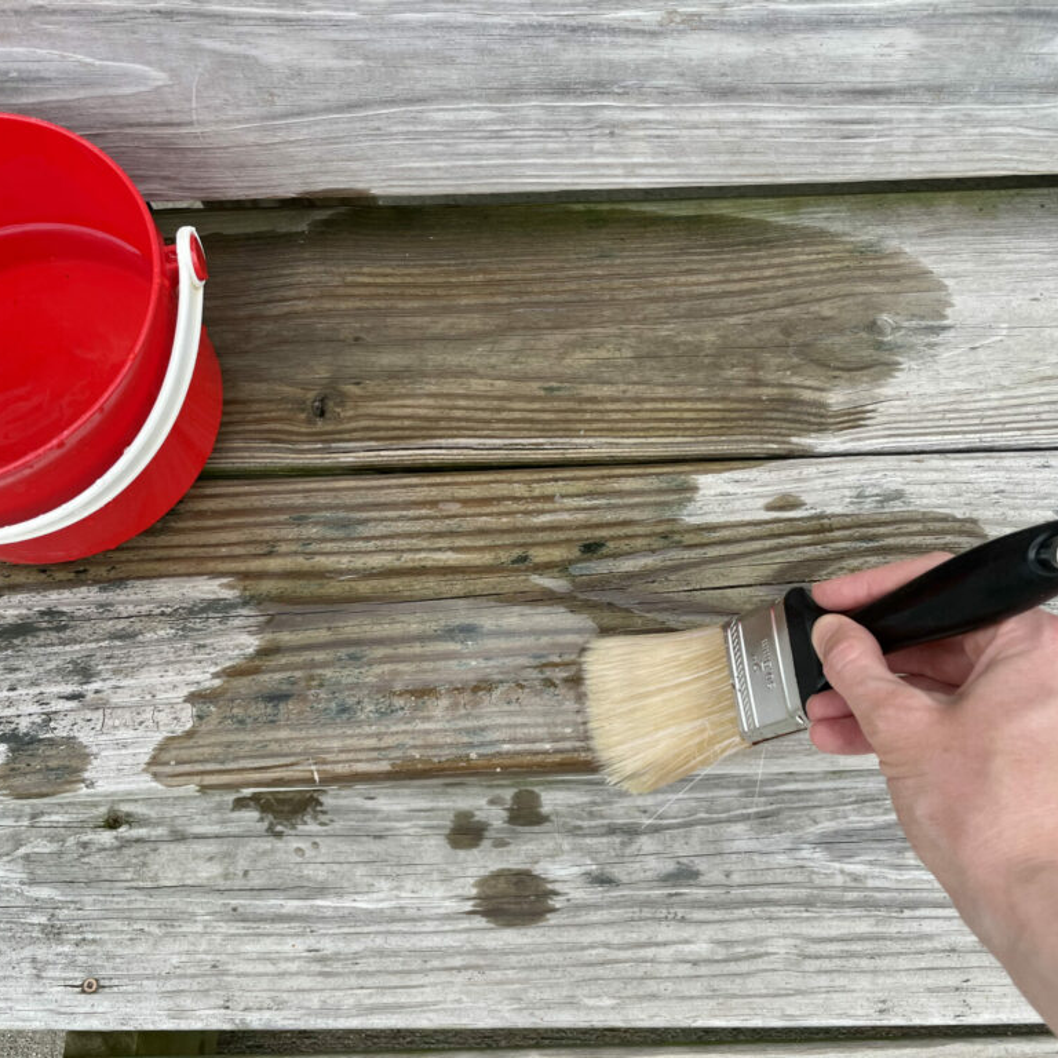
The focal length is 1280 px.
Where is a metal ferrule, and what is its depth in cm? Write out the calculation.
Position in the image: (763, 674)
Edge pixels: (754, 609), (774, 737)
Size in the image = √((774 - 754)² + (737 - 609)²) = 130 px
Actual size ≈ 5.0 cm
Distance = focal length · actual size / size in the image = 1280 · 5.0 / 130 = 49.2 cm
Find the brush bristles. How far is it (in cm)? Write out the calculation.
Position in the image: (660, 706)
Edge pixels: (619, 784), (700, 628)
Size in the image = √((700 - 619)² + (784 - 628)²) = 176 px
Actual size ≈ 7.2 cm
Distance = focal length · actual size / size in the image = 1280 · 7.2 / 176 = 52.4 cm
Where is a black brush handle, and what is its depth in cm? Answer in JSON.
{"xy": [969, 587], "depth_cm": 40.6}
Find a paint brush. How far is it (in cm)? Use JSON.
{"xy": [781, 664], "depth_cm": 48.4}
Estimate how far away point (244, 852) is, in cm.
56.6
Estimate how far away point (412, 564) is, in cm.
55.4
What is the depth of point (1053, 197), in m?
0.600
